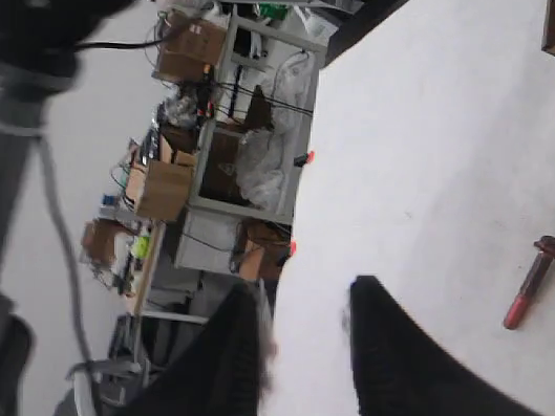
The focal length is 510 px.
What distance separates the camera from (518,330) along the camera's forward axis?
353mm

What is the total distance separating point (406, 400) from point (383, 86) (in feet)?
1.954

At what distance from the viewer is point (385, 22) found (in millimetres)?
682

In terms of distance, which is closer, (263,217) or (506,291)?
(506,291)

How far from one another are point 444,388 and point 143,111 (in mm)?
3866

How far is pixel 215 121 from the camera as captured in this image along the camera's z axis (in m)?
2.681

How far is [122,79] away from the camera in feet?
12.146

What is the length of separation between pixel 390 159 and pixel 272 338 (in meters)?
0.393

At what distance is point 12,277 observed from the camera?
362.8 cm

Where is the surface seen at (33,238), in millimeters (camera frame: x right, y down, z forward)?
(-1665, 203, 3630)

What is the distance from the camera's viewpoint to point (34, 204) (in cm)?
360.4

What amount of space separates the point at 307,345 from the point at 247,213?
1.980 metres

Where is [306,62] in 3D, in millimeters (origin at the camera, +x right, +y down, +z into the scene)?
(168, -836, 2913)

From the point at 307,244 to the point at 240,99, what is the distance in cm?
261.3

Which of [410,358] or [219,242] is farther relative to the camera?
[219,242]

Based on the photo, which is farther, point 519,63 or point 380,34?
point 380,34

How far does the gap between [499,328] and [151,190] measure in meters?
2.283

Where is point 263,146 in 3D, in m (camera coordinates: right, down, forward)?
(-0.077, -0.351, 2.905)

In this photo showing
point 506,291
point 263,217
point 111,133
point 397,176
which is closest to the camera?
point 506,291

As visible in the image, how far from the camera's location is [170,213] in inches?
100.59

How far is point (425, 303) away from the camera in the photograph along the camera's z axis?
46.3 centimetres

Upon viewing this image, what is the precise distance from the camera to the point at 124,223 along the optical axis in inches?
137.21

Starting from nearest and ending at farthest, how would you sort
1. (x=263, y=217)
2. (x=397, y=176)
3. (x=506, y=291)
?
(x=506, y=291), (x=397, y=176), (x=263, y=217)
